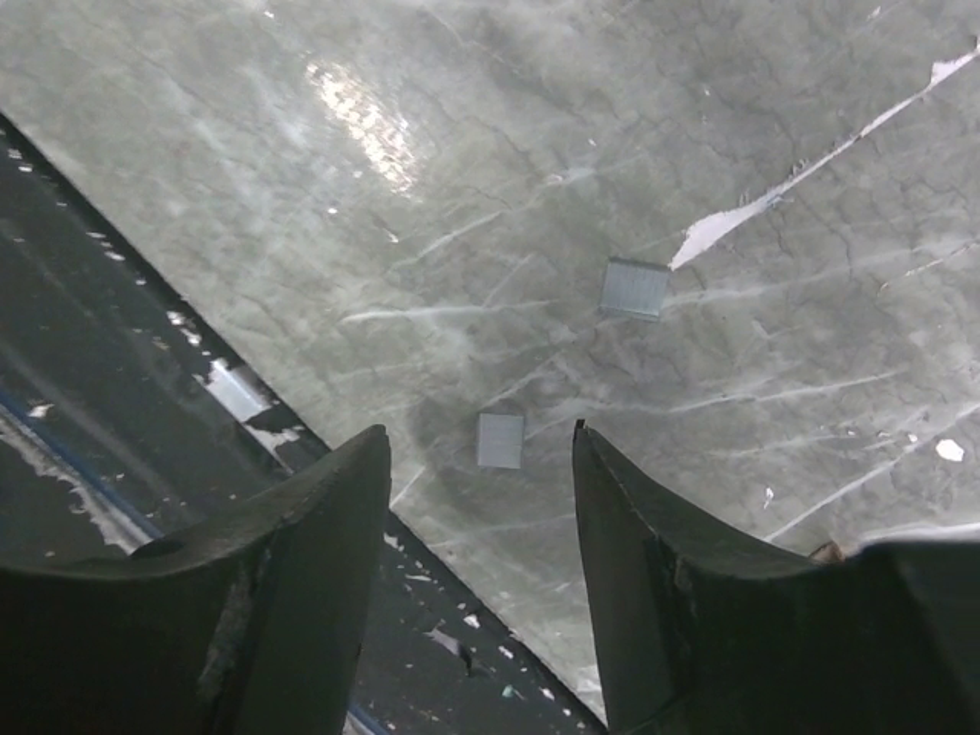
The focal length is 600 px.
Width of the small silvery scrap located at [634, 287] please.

1.5 centimetres.

